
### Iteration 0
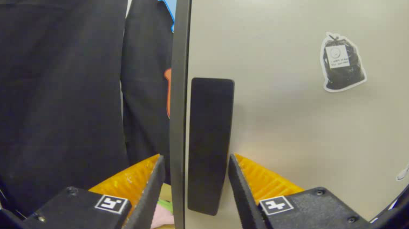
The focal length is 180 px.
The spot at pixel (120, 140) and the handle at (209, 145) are 86.1 centimetres apart.
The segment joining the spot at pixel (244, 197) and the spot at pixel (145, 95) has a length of 81.2 centimetres.
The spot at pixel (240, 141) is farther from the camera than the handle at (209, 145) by 2.5 centimetres.

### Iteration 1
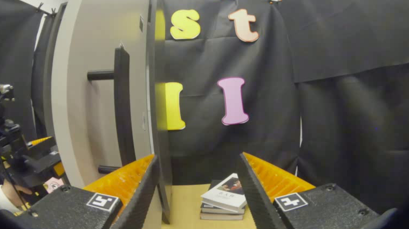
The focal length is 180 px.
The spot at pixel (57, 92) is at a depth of 8.6 centimetres.
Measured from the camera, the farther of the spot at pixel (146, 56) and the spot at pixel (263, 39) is the spot at pixel (263, 39).

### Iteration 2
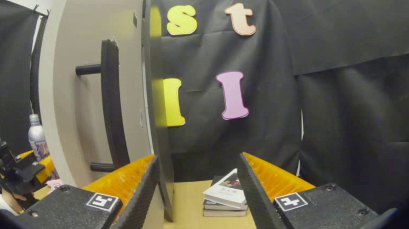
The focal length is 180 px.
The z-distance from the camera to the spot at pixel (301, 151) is 96.1 centimetres.

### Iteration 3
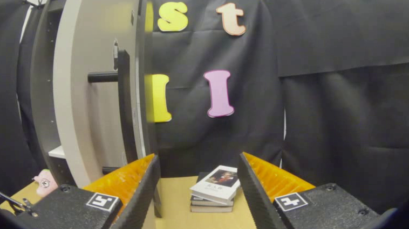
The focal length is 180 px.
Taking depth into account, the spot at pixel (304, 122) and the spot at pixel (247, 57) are 54.5 centimetres apart.
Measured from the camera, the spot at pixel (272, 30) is 92.8 centimetres away.
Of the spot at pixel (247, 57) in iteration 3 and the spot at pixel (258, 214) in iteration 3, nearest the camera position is the spot at pixel (258, 214) in iteration 3.
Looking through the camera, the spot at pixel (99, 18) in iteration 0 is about 60.9 centimetres away.
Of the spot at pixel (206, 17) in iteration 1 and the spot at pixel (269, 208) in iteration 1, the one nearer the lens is the spot at pixel (269, 208) in iteration 1.
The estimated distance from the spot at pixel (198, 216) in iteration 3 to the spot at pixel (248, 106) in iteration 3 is 72.3 centimetres.
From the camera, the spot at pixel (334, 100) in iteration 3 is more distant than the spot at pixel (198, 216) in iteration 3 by 10.4 centimetres.
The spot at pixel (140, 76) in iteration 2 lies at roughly 39.8 centimetres from the camera.
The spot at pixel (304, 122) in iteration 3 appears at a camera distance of 85.4 centimetres.
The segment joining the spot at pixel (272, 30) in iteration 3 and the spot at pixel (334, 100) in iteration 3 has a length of 63.2 centimetres.
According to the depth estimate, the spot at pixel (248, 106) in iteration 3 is 100.0 centimetres from the camera.
